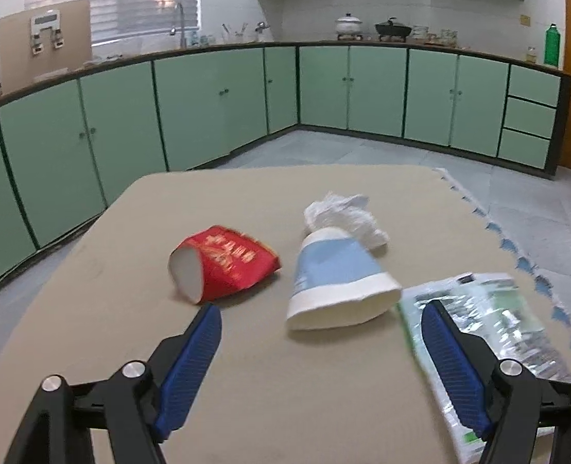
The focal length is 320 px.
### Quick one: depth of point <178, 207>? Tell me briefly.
In this image, the depth of point <178, 207> is roughly 42cm.

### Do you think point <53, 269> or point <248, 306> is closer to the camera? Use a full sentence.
Measured from the camera, the closer of point <53, 269> and point <248, 306> is point <248, 306>.

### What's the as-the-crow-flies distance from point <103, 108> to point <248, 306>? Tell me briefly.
Point <103, 108> and point <248, 306> sit about 147cm from each other.

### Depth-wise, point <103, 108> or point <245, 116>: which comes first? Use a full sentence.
Of point <245, 116> and point <103, 108>, the one nearer the lens is point <103, 108>.

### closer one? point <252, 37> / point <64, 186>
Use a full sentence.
In this photo, of point <252, 37> and point <64, 186>, the one closer to the camera is point <64, 186>.

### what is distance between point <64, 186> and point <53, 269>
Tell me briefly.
Straight-line distance, point <64, 186> to point <53, 269>: 38cm.

